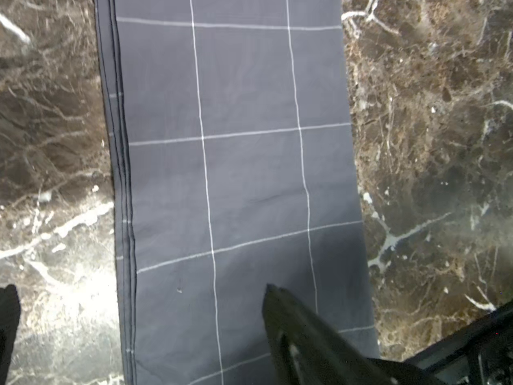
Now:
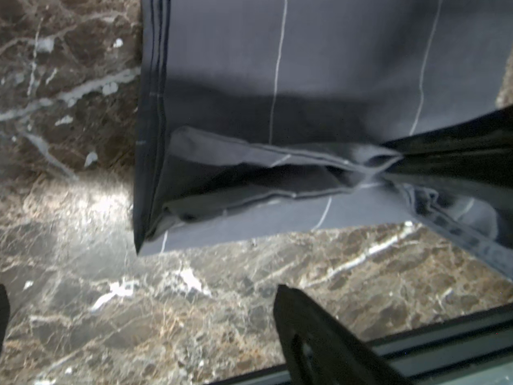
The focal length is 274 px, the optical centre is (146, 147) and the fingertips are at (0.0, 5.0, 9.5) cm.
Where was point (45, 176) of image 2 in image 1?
[45, 294]
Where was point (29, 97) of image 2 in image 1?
[34, 234]
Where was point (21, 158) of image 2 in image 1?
[26, 282]
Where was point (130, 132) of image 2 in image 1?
[107, 249]
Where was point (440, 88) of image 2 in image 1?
[317, 186]
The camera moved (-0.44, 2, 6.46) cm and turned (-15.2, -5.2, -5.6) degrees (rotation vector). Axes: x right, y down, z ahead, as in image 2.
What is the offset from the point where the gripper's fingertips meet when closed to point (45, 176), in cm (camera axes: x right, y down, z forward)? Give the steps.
Same point in image 1: (45, 294)
Lens distortion: small
Without the rotation = (45, 294) rotated by (15.2, 5.2, 5.6) degrees = (71, 200)
Disparity in x = 71 - 45 = 26 px
Pixels from centre = 71 - 146 = -75 px
Depth = (focal length * move right - pixels from centre * move ahead) / disparity = (274 * (-0.44) - (-75) * 6.46) / 26 = (-120.56 - (-484.5)) / 26 = 363.94 / 26 = 14.0 cm
Right of the camera = (x - centre x) * depth / focal length = (45 - 146) * 14.0 / 274 = -5.2 cm
Down from the camera = (y - centre y) * depth / focal length = (176 - 147) * 14.0 / 274 = 1.5 cm
Offset = (right, down, depth) - fingertips = (-5.2, 1.5, 14.0) - (0.0, 5.0, 9.5) = (-5.2, -3.5, 4.5) cm
Between the fingers? no
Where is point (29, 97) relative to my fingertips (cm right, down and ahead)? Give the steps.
Same point in image 1: (34, 234)
Lens distortion: small, but non-square pixels can throw off triangulation
Depth by eye: about 13.3 cm
Right of the camera = (x - centre x) * depth / focal length = (29 - 146) * 13.3 / 274 = -5.7 cm
Down from the camera = (y - centre y) * depth / focal length = (97 - 147) * 13.3 / 274 = -2.4 cm
Offset = (right, down, depth) - fingertips = (-5.7, -2.4, 13.3) - (0.0, 5.0, 9.5) = (-5.7, -7.4, 3.8) cm
Between the fingers? no
